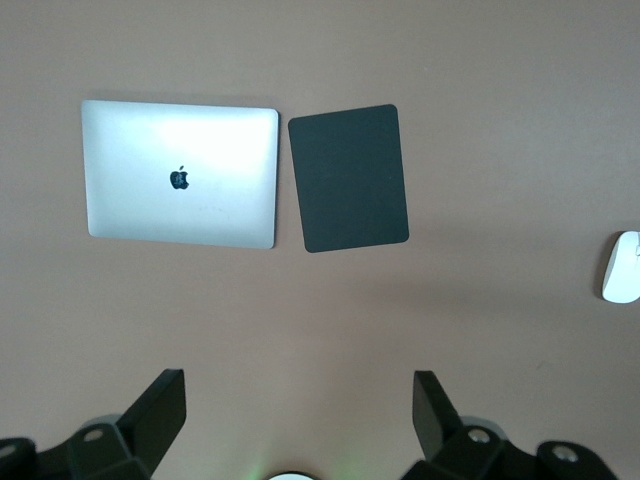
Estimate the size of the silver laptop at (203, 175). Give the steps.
Real span ≈ 30.4 cm
Edge pixels: (85, 169), (275, 179)
Apparent span = √((275 - 85)² + (179 - 169)²) = 190 px
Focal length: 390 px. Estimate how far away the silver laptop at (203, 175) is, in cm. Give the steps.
Distance = focal length × real span / apparent span = 390 × 30.4 / 190 = 62.4 cm
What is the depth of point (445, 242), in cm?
60.6
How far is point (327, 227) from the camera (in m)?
0.610
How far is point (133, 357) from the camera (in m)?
0.672
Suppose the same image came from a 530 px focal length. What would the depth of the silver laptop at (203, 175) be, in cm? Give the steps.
Distance = focal length × real span / apparent span = 530 × 30.4 / 190 = 84.8 cm
